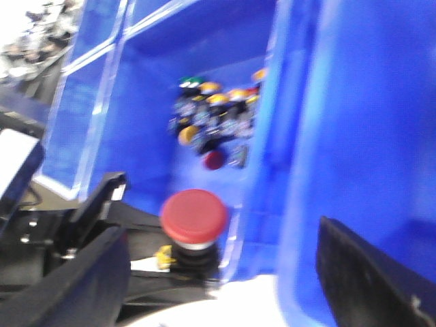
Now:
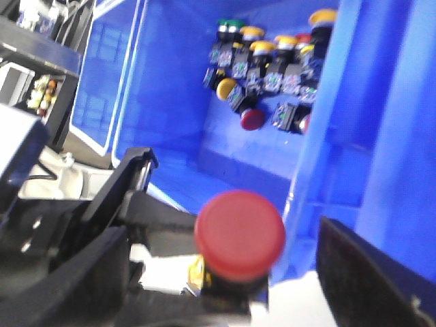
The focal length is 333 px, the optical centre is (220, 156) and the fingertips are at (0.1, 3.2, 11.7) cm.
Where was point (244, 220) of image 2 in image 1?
[196, 207]
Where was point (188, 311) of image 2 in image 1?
[158, 286]
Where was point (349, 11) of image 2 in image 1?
[274, 66]
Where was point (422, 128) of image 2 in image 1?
[324, 146]
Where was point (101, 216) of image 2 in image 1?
[85, 221]
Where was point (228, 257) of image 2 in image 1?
[184, 231]
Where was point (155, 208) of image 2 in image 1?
[130, 213]
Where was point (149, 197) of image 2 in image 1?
[124, 205]
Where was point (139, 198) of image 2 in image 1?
[117, 206]
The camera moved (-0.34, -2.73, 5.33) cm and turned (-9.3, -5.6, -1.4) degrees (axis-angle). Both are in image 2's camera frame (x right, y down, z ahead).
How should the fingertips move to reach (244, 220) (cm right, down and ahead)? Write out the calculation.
In image 1: (196, 207)
Lens distortion: small
With the camera's turn undone = (196, 207) rotated by (9.3, 5.6, 1.4) degrees = (228, 152)
Shift in y = 152 − 220 = -68 px
Pixels from centre = 152 − 156 = -4 px
Depth = (focal length × move down − pixels from centre × move ahead) / shift = (333 × (-2.73) − (-4) × 5.33) / (-68) = (-909.09 − (-21.32)) / (-68) = -887.77 / (-68) = 13.1 cm
Right of the camera = (x − centre x) × depth / focal length = (244 − 220) × 13.1 / 333 = 0.9 cm
Down from the camera = (y − centre y) × depth / focal length = (220 − 156) × 13.1 / 333 = 2.5 cm
From the fingertips = (right, down, depth) − fingertips = (0.9, 2.5, 13.1) − (0.1, 3.2, 11.7) = (0.8, -0.7, 1.4) cm
Between the fingers? no
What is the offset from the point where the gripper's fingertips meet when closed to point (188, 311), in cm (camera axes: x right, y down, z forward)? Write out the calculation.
In image 1: (158, 286)
Lens distortion: small
With the camera's turn undone = (158, 286) rotated by (9.3, 5.6, 1.4) degrees = (191, 225)
Shift in y = 225 − 311 = -86 px
Pixels from centre = 225 − 156 = 69 px
Depth = (focal length × move down − pixels from centre × move ahead) / shift = (333 × (-2.73) − 69 × 5.33) / (-86) = (-909.09 − 367.77) / (-86) = -1276.86 / (-86) = 14.8 cm
Right of the camera = (x − centre x) × depth / focal length = (188 − 220) × 14.8 / 333 = -1.4 cm
Down from the camera = (y − centre y) × depth / focal length = (311 − 156) × 14.8 / 333 = 6.9 cm
From the fingertips = (right, down, depth) − fingertips = (-1.4, 6.9, 14.8) − (0.1, 3.2, 11.7) = (-1.5, 3.7, 3.1) cm
Between the fingers? no
